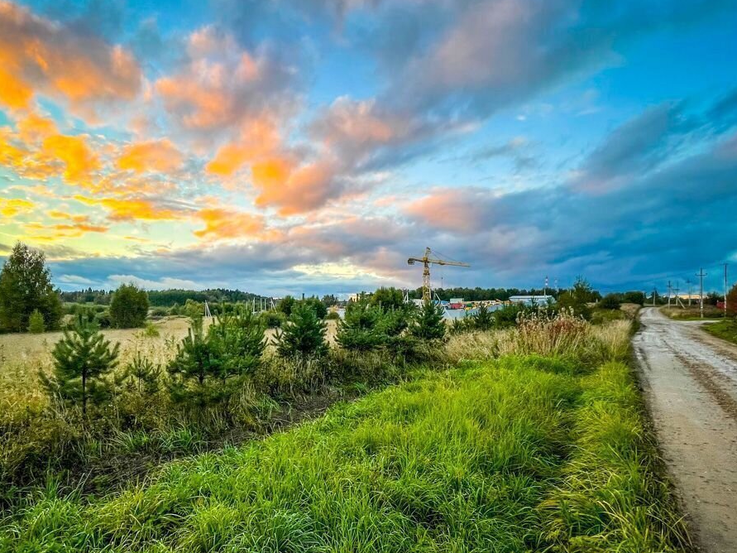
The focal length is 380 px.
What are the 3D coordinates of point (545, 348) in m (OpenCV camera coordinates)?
(6.05, 2.58, 14.24)

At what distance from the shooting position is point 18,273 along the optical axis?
101 ft

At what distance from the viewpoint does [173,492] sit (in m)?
3.65

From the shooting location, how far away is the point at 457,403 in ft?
21.1

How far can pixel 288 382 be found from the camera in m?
9.29

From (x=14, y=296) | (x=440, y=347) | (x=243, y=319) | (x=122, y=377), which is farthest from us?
(x=14, y=296)

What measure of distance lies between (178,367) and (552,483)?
582 centimetres

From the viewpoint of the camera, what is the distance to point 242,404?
7.14 m

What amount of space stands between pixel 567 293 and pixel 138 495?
105 feet

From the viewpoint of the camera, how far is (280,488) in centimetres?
377

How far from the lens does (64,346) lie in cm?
523

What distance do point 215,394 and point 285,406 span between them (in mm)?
2108

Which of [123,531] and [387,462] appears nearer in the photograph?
[123,531]

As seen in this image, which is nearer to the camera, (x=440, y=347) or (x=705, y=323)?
(x=440, y=347)

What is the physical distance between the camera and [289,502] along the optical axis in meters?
3.59

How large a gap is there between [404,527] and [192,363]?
4650 mm

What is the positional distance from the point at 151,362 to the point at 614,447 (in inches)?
300

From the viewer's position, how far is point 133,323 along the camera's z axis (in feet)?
118

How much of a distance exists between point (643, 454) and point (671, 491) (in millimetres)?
642

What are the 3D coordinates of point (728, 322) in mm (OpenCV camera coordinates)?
(24951, 3410, 30342)

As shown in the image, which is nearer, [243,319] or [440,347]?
[243,319]

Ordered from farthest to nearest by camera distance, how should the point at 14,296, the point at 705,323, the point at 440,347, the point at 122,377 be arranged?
the point at 705,323 → the point at 14,296 → the point at 440,347 → the point at 122,377

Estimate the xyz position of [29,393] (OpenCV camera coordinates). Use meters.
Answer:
(-5.54, 1.93, 5.53)
